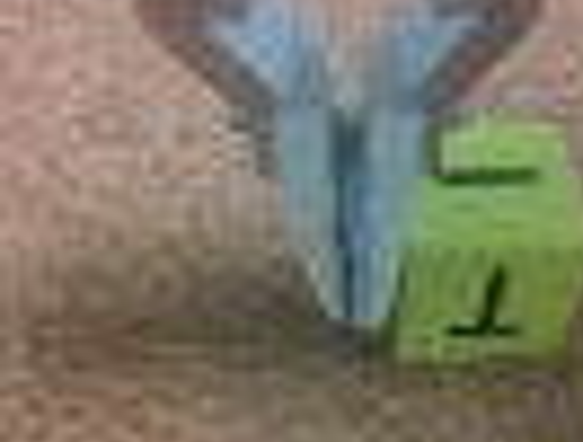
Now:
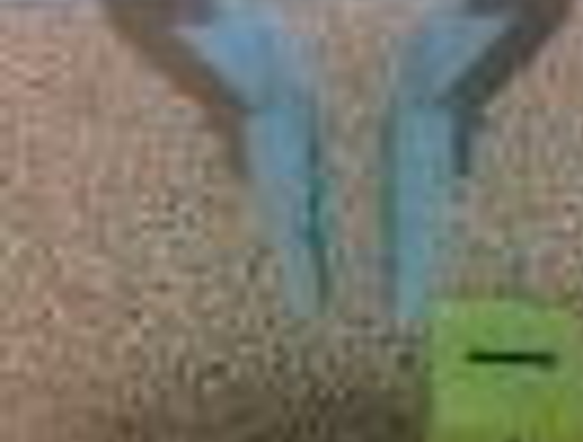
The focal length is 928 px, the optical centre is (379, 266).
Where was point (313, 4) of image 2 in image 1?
out of view
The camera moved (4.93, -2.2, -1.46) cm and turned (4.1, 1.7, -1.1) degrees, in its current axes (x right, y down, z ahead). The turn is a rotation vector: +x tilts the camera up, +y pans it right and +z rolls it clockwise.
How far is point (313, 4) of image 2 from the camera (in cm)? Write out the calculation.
Same point in image 1: out of view, so can't triangulate
Estimated depth ≈ 36.0 cm
